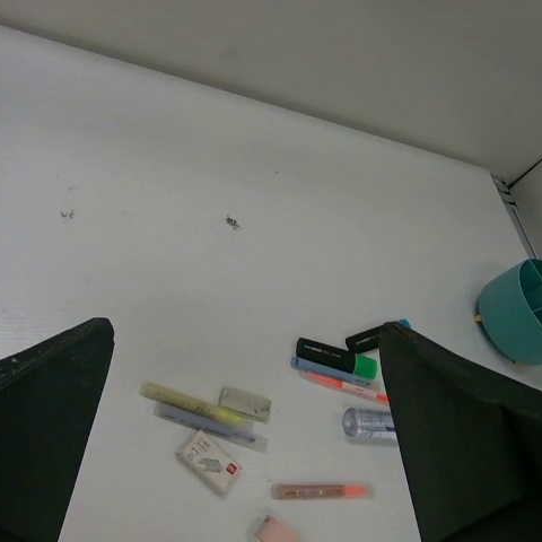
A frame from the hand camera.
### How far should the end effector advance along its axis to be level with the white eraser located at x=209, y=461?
4.5 centimetres.

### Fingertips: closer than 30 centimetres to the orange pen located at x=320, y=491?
No.

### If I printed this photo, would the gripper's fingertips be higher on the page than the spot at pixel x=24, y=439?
Yes.

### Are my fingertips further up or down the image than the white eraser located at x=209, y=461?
Up.

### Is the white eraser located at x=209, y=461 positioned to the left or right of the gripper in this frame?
Left.

